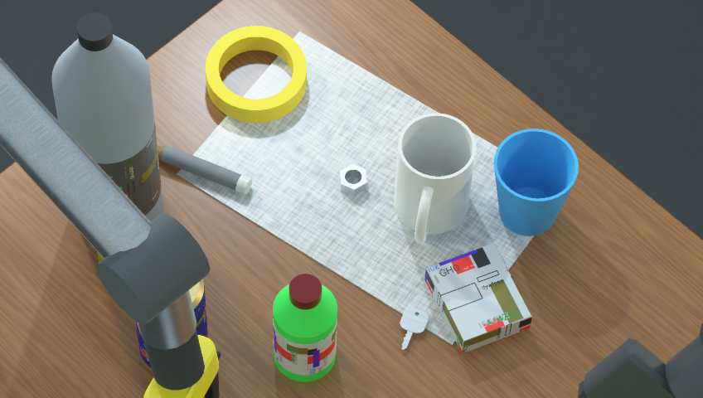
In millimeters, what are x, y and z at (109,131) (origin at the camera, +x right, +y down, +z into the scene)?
(-217, -61, 2002)

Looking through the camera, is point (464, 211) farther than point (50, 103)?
No

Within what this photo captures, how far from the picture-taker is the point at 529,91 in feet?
10.39

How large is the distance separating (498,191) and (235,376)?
1.012 feet

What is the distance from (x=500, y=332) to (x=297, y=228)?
22.9cm

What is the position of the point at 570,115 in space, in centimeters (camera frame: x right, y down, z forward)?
(30.9, -11.7, 314.8)

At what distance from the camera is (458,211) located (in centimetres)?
217.4

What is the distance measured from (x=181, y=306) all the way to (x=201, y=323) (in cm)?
35.5

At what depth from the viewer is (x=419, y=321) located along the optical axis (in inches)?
84.31

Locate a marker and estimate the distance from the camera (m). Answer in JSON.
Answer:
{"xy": [205, 168], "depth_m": 2.208}

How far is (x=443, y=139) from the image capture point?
217.5cm

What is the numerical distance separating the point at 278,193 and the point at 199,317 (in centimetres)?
21.8

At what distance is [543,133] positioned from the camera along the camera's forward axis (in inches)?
84.80

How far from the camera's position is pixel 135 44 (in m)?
3.19

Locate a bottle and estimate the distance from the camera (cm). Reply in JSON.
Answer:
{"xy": [111, 109], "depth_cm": 197.9}

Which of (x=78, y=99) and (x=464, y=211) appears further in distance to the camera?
(x=464, y=211)

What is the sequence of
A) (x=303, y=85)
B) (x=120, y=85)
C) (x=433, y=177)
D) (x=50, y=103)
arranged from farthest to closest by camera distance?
(x=50, y=103)
(x=303, y=85)
(x=433, y=177)
(x=120, y=85)

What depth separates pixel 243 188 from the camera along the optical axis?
220.0 cm

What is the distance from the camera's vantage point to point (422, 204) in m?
2.11
